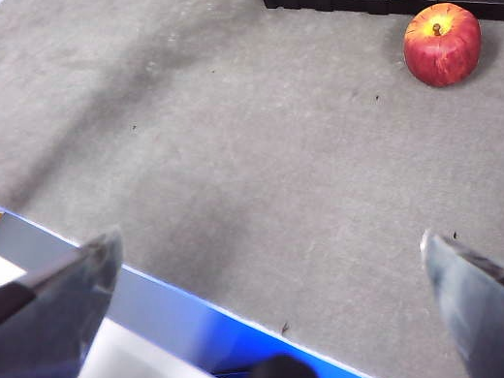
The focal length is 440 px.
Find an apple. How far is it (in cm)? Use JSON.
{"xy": [444, 35], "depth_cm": 39.5}
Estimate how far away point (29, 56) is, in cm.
70.7
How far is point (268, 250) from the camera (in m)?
0.41
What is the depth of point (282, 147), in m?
0.46
